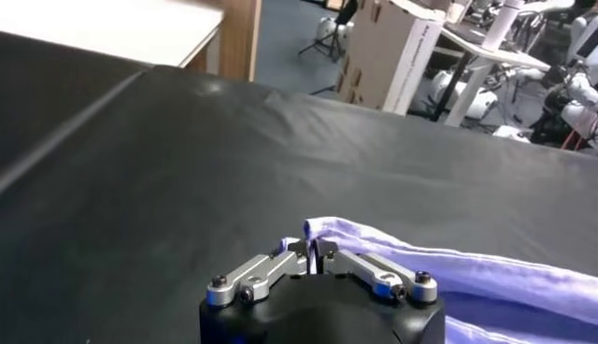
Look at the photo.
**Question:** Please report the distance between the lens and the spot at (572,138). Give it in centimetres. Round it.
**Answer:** 184 cm

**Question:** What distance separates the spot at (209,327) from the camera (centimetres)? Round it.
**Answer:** 14 cm

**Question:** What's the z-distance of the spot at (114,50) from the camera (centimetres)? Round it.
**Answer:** 58 cm

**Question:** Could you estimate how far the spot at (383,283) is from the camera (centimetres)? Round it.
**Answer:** 16 cm

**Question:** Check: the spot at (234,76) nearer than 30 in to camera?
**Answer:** No

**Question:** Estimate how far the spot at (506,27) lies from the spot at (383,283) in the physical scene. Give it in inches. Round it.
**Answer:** 57 in

